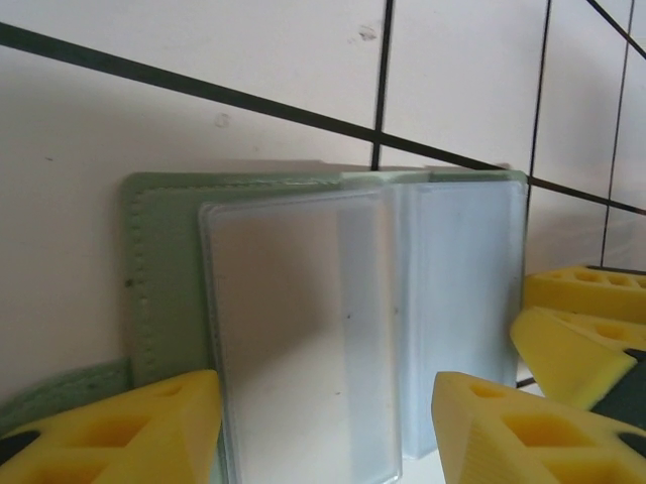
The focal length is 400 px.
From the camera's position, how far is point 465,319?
0.490 feet

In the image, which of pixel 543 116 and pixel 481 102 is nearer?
pixel 481 102

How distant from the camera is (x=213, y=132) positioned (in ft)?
0.313

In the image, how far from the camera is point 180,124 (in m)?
0.091

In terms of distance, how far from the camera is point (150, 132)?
0.087 m

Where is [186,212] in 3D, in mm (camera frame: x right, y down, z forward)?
(-30, -7, 90)

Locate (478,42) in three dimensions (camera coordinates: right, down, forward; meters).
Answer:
(0.061, -0.078, 0.154)

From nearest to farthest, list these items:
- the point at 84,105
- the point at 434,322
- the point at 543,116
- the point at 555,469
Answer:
1. the point at 555,469
2. the point at 84,105
3. the point at 434,322
4. the point at 543,116

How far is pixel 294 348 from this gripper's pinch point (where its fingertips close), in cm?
1.6

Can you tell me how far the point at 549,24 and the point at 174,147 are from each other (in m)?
0.186

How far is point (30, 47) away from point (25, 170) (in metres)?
0.023

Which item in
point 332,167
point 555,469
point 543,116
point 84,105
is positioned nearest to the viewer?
point 555,469

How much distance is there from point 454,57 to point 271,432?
139 millimetres

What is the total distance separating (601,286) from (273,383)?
0.480 feet

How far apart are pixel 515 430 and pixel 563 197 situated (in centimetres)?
17.5

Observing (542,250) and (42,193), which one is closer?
(42,193)

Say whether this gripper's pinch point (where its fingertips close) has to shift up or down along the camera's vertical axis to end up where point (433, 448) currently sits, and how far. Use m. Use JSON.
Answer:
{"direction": "down", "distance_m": 0.041}

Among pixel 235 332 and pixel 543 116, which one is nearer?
pixel 235 332

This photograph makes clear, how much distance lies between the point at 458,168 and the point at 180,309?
114mm

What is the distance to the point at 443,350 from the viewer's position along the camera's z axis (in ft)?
0.469

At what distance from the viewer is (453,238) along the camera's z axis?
14.1 centimetres

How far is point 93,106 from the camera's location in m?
0.080

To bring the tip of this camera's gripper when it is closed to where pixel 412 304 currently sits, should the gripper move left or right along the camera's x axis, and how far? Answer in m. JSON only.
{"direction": "right", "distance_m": 0.029}

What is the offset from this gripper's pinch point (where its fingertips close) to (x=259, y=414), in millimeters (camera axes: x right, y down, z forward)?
(-17, 9, 6)

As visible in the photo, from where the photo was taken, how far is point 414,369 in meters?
0.135

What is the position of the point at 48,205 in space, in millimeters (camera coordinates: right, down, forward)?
(-53, -8, 77)

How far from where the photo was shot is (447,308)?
14.2cm
